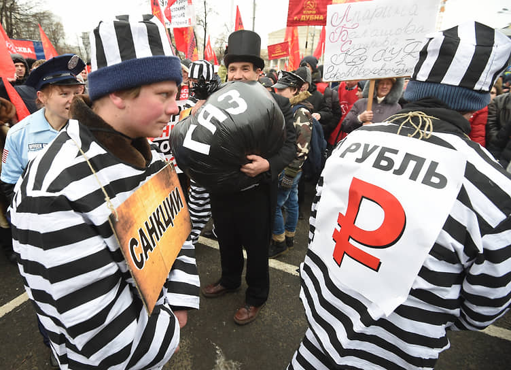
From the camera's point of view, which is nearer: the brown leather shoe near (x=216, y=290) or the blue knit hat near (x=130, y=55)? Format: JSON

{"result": "blue knit hat"}

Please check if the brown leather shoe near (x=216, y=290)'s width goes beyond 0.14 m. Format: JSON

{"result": false}

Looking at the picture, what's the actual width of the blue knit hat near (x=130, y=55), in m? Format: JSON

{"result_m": 0.23}

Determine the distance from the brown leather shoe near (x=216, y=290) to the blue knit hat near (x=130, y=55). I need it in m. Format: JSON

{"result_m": 1.44}

